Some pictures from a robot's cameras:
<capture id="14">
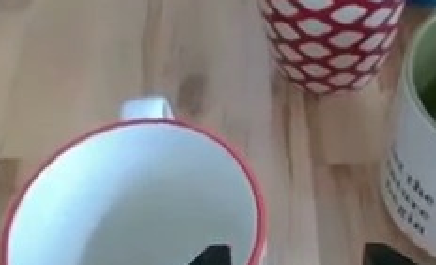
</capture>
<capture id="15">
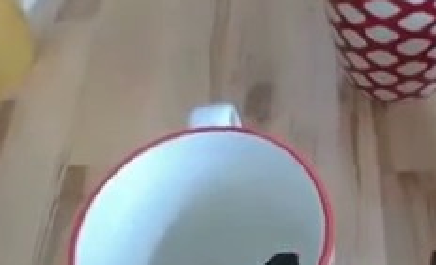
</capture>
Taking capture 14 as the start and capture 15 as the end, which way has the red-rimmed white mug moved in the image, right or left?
right

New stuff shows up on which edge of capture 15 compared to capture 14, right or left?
left

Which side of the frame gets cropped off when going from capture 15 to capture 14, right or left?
left

